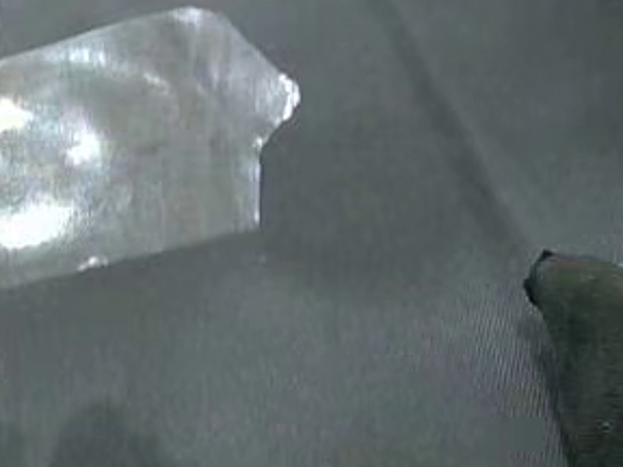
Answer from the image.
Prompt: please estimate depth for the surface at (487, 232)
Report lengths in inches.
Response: roughly 5.3 inches

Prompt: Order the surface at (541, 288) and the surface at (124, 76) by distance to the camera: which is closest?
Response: the surface at (541, 288)

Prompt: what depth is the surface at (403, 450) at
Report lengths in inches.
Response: roughly 4.5 inches

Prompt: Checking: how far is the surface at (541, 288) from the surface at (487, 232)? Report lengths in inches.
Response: roughly 0.9 inches

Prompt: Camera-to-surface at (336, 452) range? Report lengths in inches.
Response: roughly 4.6 inches

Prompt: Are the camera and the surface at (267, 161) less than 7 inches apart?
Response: yep

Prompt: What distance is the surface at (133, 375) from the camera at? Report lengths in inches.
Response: roughly 5.0 inches

